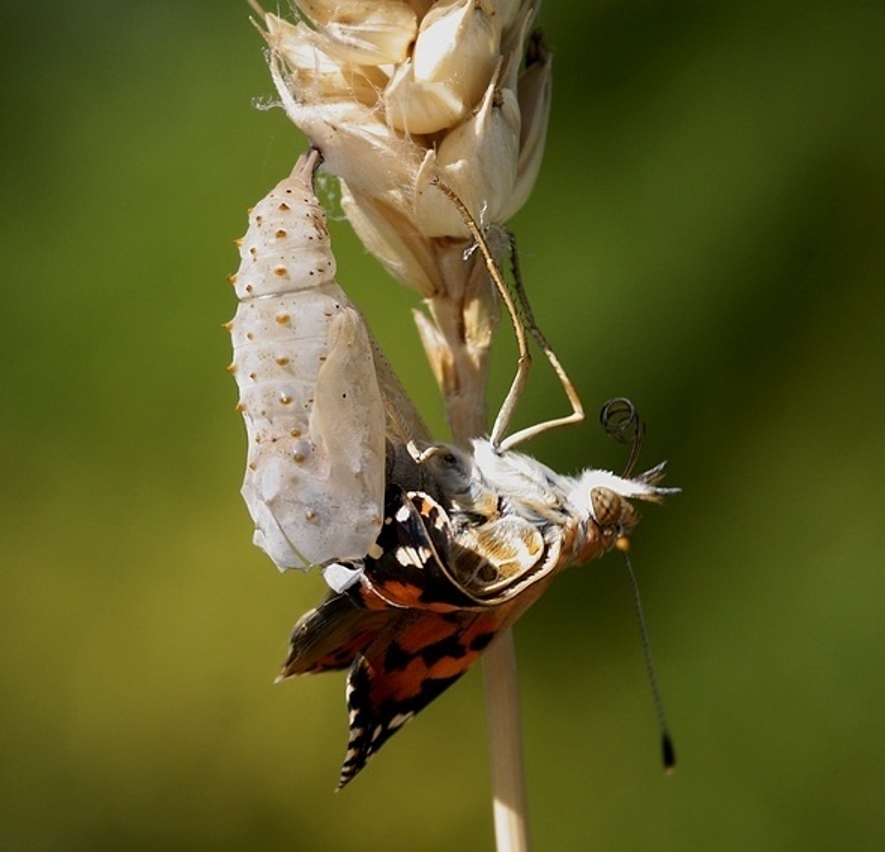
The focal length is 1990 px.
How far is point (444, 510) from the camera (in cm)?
11.2
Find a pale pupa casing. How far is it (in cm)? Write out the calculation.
Location: (305, 386)
Endpoints: (296, 164), (323, 564)
Size in pixels = sqrt((323 - 296)^2 + (564 - 164)^2) = 401 px
Real size: about 2.2 cm
Depth = focal length * real size / size in pixels = 1990 * 2.2 / 401 = 10.9 cm
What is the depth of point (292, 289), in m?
0.108
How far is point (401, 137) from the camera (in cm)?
10.7
